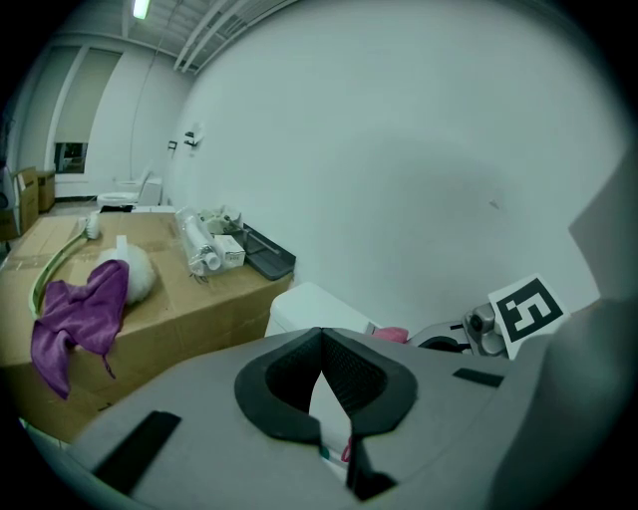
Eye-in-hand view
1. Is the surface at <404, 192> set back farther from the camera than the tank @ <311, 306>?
Yep.
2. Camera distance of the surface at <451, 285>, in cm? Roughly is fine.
Close to 27 cm.
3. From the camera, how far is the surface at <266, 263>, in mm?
446 mm from the camera.
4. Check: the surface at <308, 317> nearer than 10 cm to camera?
Nope.
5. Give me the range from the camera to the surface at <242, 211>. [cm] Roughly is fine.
The camera is 58 cm from the surface at <242, 211>.
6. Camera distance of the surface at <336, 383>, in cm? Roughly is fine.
About 8 cm.
